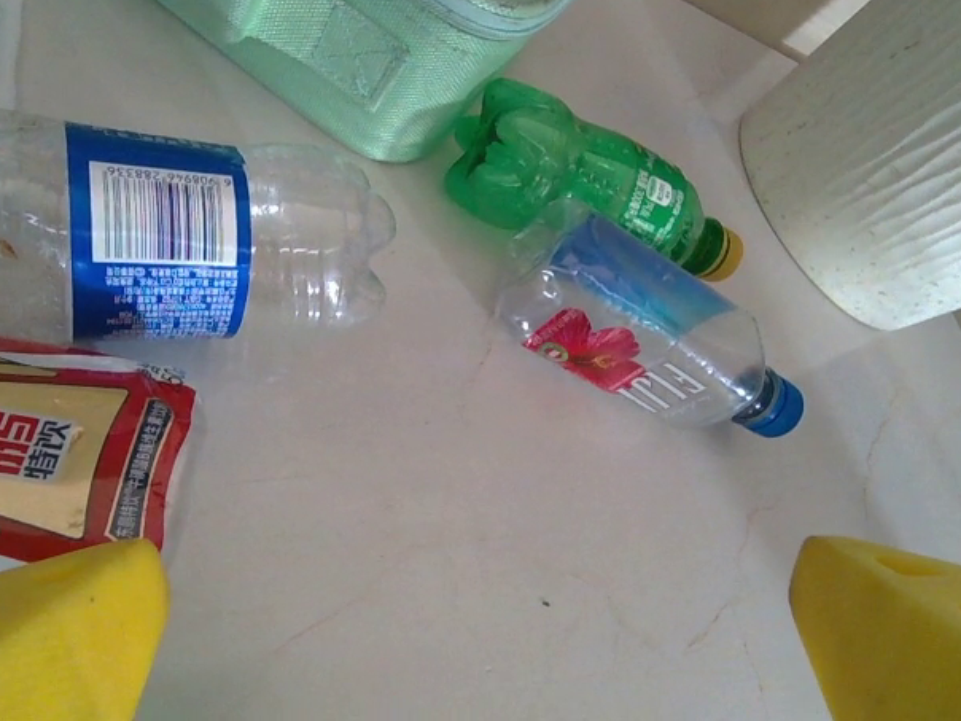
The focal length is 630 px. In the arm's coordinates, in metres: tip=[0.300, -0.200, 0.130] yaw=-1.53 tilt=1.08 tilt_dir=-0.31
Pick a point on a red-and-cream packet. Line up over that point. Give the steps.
Red-and-cream packet: at (53, 451)
Where the gripper would land: (260, 633)
Gap right in the image ≈ -0.061 m
Gap up in the image ≈ 0.026 m
Image right, in the arm's axes = (cos(yaw), sin(yaw)) = (cos(-1.53), sin(-1.53)) = (0.041, -0.999)
Image up, in the arm's axes = (-sin(yaw), cos(yaw)) = (0.999, 0.041)
Move = gap right × image right + gap up × image up = -0.061 × (0.041, -0.999) + 0.026 × (0.999, 0.041) = (0.023, 0.062) m
Target = tip + move = (0.300, -0.200) + (0.023, 0.062) = (0.323, -0.138) m
Distance to move = √(0.023² + 0.062²) = 0.066 m
Lined up already (within 0.02 m)? 0.066 ≥ 0.02, so no
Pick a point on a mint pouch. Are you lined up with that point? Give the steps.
Mint pouch: at (355, 29)
Where the gripper would land: (260, 633)
Gap right in the image ≈ -0.014 m, ignoring height (the point only appears right of the landing spot because of the viewpoint)
Gap up in the image ≈ 0.192 m
Image right, in the arm's axes = (cos(yaw), sin(yaw)) = (cos(-1.53), sin(-1.53)) = (0.041, -0.999)
Image up, in the arm's axes = (-sin(yaw), cos(yaw)) = (0.999, 0.041)
Move = gap right × image right + gap up × image up = -0.014 × (0.041, -0.999) + 0.192 × (0.999, 0.041) = (0.191, 0.022) m
Target = tip + move = (0.300, -0.200) + (0.191, 0.022) = (0.491, -0.178) m
Distance to move = √(0.191² + 0.022²) = 0.192 m
Lined up (within 0.02 m)? 0.192 ≥ 0.02, so no
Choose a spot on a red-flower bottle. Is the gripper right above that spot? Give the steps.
Red-flower bottle: at (641, 347)
Where the gripper would land: (260, 633)
Gap right in the image ≈ 0.125 m
Gap up in the image ≈ 0.108 m
Image right, in the arm's axes = (cos(yaw), sin(yaw)) = (cos(-1.53), sin(-1.53)) = (0.041, -0.999)
Image up, in the arm's axes = (-sin(yaw), cos(yaw)) = (0.999, 0.041)
Move = gap right × image right + gap up × image up = 0.125 × (0.041, -0.999) + 0.108 × (0.999, 0.041) = (0.113, -0.120) m
Target = tip + move = (0.300, -0.200) + (0.113, -0.120) = (0.413, -0.320) m
Distance to move = √(0.113² + (-0.120)²) = 0.165 m
Lined up (within 0.02 m)? 0.165 ≥ 0.02, so no
